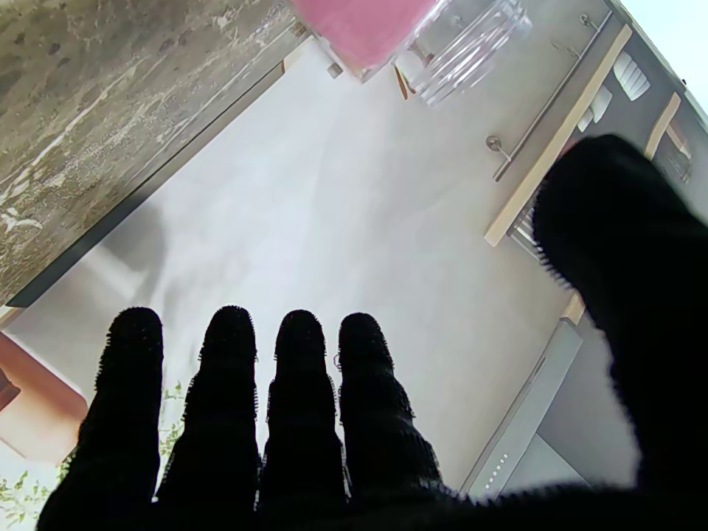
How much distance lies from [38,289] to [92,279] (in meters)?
0.06

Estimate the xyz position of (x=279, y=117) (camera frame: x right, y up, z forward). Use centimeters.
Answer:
(-11.6, 22.9, 61.3)

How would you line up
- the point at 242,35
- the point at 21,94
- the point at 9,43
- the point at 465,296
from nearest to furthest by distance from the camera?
the point at 9,43 → the point at 21,94 → the point at 242,35 → the point at 465,296

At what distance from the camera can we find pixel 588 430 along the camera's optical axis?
738 millimetres

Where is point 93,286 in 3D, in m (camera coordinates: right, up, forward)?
(-0.320, -0.026, 0.459)

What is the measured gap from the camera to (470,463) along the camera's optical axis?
648mm

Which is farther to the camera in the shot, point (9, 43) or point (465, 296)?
point (465, 296)

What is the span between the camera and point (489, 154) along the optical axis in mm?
757

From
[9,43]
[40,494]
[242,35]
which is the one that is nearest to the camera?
[9,43]

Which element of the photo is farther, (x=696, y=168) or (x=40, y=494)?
(x=696, y=168)

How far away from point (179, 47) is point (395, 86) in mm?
517

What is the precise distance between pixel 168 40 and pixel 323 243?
397 mm

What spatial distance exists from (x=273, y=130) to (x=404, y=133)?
22.8 cm

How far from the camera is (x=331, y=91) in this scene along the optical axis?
657 mm

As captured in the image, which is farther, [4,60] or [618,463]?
[618,463]

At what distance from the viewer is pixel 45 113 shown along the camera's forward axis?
0.19 m

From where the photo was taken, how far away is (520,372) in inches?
27.63

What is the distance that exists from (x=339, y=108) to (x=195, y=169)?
26.0 centimetres

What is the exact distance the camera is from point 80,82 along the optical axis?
0.627 ft

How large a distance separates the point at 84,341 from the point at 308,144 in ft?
1.36

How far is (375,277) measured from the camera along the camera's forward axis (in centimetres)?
63.6

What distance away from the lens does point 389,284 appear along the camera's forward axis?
0.64m

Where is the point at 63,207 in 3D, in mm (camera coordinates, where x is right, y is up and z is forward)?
(-234, 47, 299)
